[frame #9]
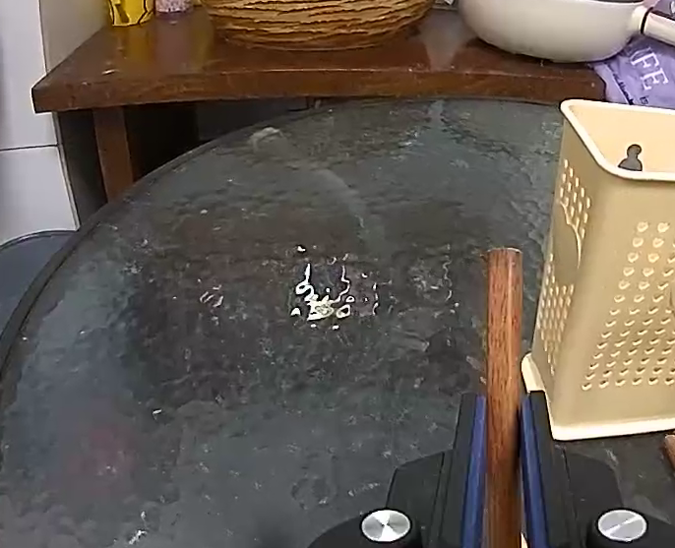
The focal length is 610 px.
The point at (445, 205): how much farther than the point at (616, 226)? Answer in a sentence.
It's 27.2 cm farther away.
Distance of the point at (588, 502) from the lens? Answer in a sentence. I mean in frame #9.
That's 8.0 cm.
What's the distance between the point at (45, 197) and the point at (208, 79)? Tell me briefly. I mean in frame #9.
Around 37.3 cm.
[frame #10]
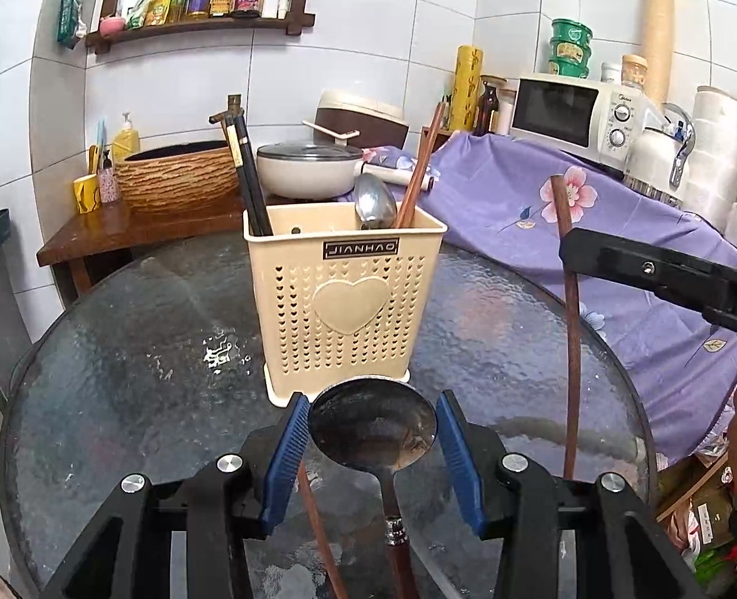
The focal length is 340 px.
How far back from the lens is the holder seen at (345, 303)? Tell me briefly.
Somewhere near 24.6 cm.
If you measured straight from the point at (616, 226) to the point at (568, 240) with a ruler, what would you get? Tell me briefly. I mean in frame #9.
Straight line: 3.9 cm.
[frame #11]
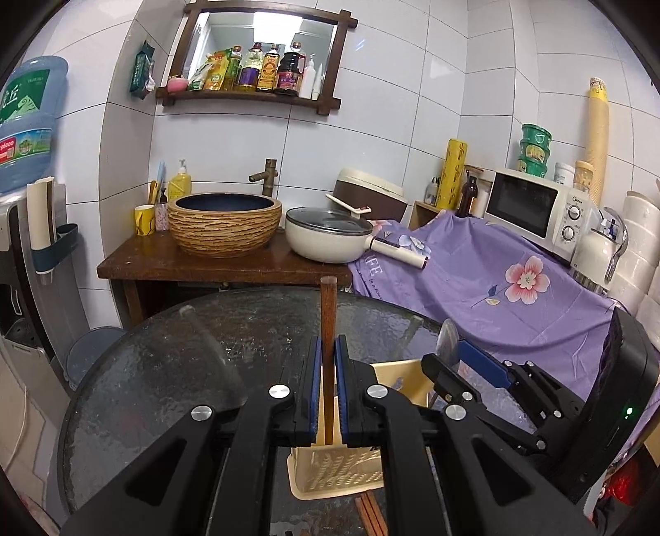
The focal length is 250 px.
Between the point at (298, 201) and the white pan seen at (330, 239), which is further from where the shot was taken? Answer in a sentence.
That's the point at (298, 201).
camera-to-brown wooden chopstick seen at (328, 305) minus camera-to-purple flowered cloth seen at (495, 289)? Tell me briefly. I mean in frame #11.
About -60.9 cm.
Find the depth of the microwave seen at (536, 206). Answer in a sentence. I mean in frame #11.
The microwave seen at (536, 206) sits about 66.1 cm away.
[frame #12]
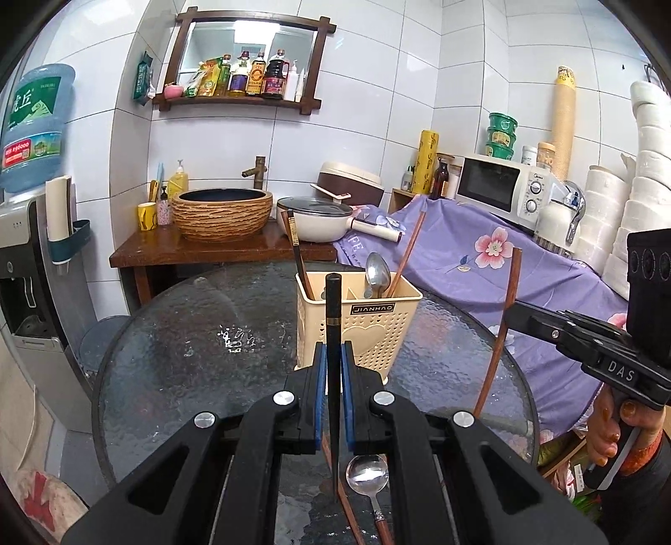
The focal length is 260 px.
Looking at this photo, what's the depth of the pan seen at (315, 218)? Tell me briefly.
Close to 83.0 cm.
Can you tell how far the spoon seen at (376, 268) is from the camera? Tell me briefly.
About 34.1 cm from the camera.
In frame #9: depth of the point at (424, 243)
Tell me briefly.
About 43.5 cm from the camera.
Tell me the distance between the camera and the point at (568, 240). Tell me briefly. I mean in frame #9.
Close to 24.4 cm.
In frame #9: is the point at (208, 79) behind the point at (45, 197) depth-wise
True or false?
false
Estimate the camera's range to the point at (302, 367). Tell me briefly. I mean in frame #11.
About 9.4 cm.
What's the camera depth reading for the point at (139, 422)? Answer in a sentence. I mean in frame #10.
That's 24.2 cm.
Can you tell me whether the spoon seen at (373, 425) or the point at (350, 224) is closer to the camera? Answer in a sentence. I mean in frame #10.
It's the spoon seen at (373, 425).
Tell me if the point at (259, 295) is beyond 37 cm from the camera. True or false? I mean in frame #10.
false
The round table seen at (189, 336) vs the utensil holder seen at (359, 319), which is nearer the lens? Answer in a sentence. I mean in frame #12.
The utensil holder is nearer.
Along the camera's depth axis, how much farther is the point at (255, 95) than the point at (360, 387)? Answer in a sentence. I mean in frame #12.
The gap is 76.3 cm.
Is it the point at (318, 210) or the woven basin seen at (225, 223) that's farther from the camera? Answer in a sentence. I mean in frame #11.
The point at (318, 210) is the farther one.
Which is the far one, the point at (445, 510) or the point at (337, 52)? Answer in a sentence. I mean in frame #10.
I'd go with the point at (337, 52).
